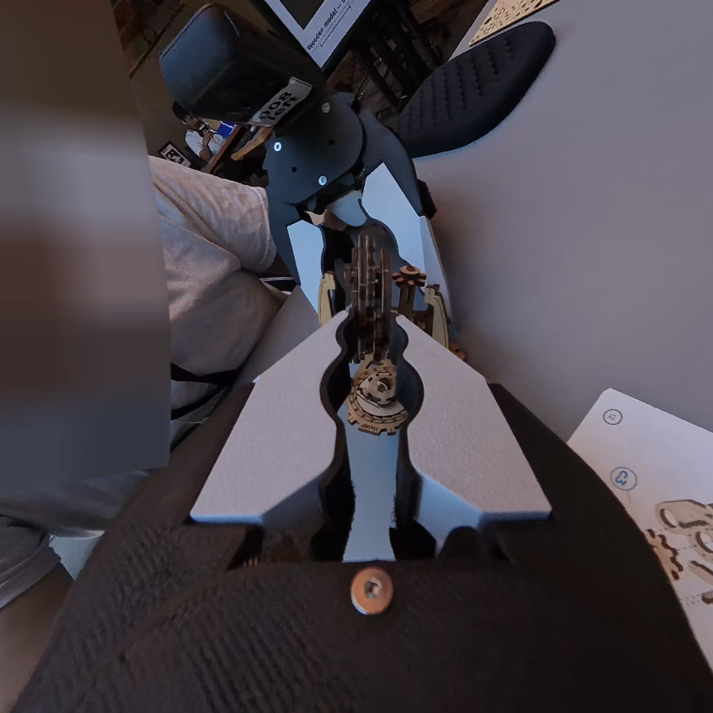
The spot at pixel (422, 9) sits 3290 mm from the camera.
The estimated depth of the spot at pixel (616, 436) from the camera is 132 mm.
Between the spot at pixel (360, 140) and the spot at pixel (421, 162), the one lying at greater depth is the spot at pixel (421, 162).
When the spot at pixel (315, 219) and the spot at pixel (161, 112) are compared by distance to the camera, the closer is the spot at pixel (315, 219).
Measured from the camera, the spot at pixel (278, 370) is 102 mm away.
Measured in 3D, the distance from the spot at pixel (616, 436) to the spot at pixel (161, 112) is 5293 mm.
The segment joining the spot at pixel (360, 140) and the spot at pixel (315, 219) has a length of 68 mm.
